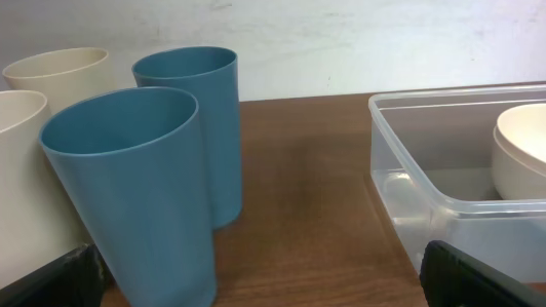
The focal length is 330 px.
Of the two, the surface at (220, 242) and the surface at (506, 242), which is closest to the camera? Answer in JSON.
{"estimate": "surface at (506, 242)"}
